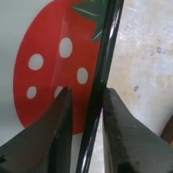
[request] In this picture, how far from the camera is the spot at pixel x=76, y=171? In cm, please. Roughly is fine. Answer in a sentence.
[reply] The camera sees the spot at pixel x=76, y=171 at a depth of 17 cm.
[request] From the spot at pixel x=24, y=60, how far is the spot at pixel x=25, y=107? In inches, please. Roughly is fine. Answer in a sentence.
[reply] The Euclidean distance from the spot at pixel x=24, y=60 to the spot at pixel x=25, y=107 measures 1 in.
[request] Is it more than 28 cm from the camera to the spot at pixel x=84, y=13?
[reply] no
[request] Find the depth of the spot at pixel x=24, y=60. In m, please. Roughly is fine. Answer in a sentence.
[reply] The depth of the spot at pixel x=24, y=60 is 0.15 m.
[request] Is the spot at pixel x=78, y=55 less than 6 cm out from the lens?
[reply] no
